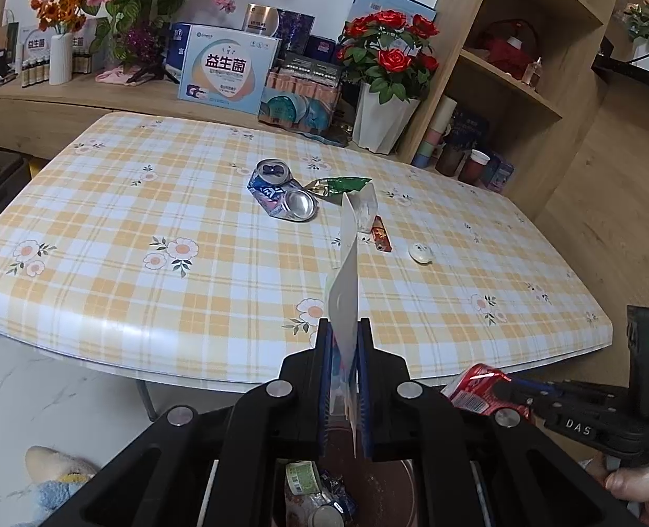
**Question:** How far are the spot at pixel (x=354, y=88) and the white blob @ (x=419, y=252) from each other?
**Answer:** 71.4 cm

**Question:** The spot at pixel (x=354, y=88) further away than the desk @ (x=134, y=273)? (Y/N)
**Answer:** Y

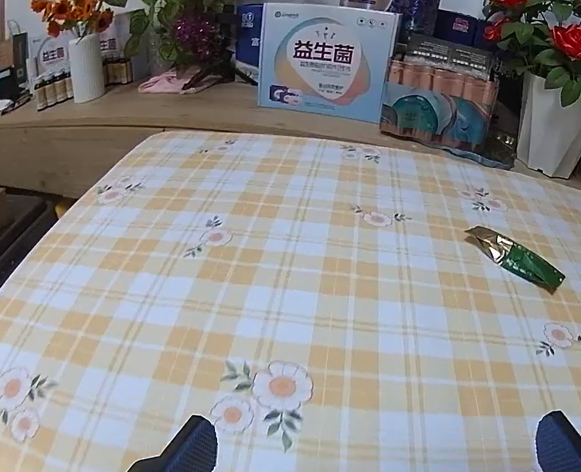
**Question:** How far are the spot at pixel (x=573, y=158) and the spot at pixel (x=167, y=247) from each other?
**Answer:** 71.2 cm

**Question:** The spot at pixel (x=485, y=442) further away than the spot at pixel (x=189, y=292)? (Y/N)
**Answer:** N

